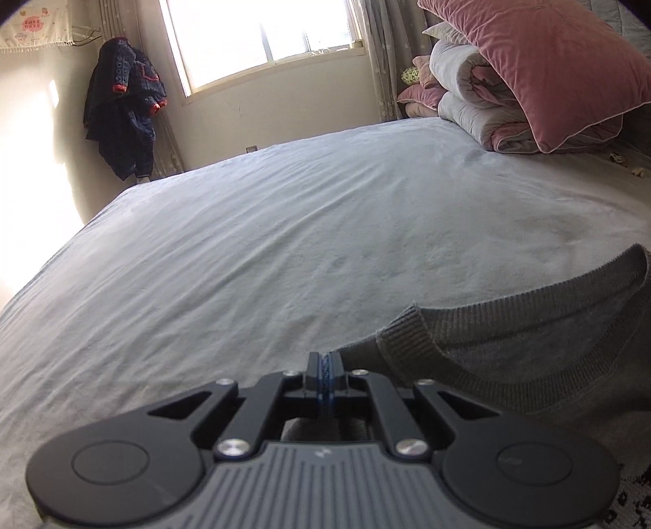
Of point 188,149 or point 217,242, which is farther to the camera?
point 188,149

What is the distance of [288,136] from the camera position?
2.023 m

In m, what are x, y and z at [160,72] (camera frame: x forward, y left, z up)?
(1.647, 1.251, 1.648)

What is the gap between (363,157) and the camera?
691 millimetres

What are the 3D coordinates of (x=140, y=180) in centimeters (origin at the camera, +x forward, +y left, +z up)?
(180.7, 131.1, 76.2)

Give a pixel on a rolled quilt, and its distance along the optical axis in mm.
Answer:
(467, 94), 566 mm

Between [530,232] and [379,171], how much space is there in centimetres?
34.9

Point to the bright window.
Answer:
[260, 36]

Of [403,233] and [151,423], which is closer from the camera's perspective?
[151,423]

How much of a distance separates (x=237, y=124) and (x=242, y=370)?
2218 millimetres

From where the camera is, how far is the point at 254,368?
0.789 feet

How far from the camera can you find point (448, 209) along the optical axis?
15.26 inches

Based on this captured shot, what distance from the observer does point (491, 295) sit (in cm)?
24.2

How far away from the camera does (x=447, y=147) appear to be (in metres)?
0.639

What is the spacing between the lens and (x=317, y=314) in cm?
27.6

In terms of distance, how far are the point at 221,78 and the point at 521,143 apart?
2144 millimetres

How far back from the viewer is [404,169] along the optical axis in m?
0.565

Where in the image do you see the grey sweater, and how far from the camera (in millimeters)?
(529, 349), 160 millimeters

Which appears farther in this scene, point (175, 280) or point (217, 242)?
point (217, 242)

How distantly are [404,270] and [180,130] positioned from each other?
237.0 centimetres
